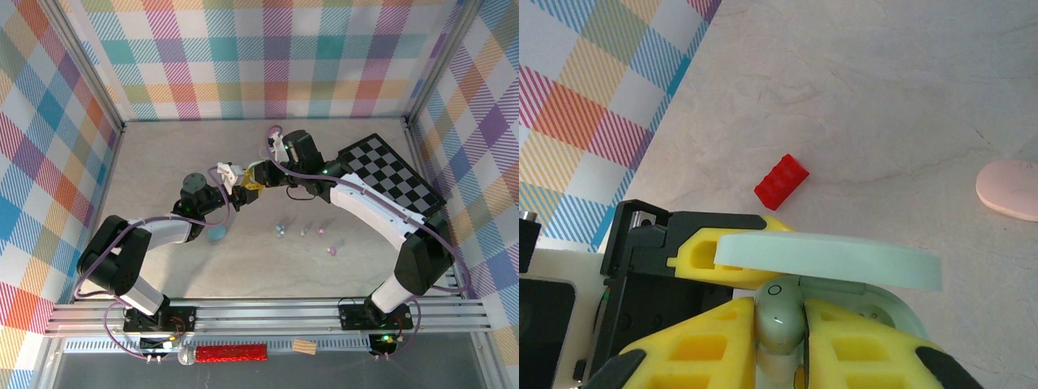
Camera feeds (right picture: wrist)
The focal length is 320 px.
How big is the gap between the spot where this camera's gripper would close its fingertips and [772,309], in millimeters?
10

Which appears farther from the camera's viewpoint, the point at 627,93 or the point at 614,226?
the point at 627,93

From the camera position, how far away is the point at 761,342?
86mm

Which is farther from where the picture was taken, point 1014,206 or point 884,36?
point 884,36

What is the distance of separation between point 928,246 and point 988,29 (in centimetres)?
22.3

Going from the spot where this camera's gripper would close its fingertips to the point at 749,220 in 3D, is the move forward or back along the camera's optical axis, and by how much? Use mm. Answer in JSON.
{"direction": "forward", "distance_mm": 26}

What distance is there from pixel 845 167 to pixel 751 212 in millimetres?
132

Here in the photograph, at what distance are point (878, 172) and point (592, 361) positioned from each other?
289 mm

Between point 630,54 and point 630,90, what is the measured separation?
6.4 cm

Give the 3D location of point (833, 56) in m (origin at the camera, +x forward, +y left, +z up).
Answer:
(0.413, -0.077, 0.181)

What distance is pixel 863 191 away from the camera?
0.334 metres

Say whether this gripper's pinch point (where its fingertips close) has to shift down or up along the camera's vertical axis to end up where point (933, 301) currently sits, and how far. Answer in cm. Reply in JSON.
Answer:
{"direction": "down", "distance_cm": 5.5}

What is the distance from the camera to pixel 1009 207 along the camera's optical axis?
0.239 meters

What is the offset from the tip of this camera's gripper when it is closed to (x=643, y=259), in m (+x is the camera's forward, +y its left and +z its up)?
(0.032, 0.053, 0.010)

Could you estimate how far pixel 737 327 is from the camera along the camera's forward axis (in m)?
0.072

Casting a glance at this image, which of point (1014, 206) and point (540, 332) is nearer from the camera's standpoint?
point (540, 332)

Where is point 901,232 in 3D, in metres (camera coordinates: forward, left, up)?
(0.301, -0.121, -0.035)

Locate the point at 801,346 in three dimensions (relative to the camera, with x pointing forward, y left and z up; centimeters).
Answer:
(8.6, -0.7, -4.1)

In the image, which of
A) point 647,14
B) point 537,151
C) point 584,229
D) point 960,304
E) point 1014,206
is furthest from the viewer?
point 584,229

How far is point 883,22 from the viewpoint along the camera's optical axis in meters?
0.385

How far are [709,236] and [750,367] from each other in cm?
5.6

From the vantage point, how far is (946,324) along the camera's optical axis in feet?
0.850

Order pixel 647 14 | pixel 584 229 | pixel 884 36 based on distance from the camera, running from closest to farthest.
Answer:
pixel 884 36 < pixel 647 14 < pixel 584 229

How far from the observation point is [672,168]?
539 mm

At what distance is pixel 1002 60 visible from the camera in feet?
0.971

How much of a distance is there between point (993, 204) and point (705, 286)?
0.227 metres

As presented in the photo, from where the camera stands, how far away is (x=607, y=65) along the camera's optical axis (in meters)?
0.563
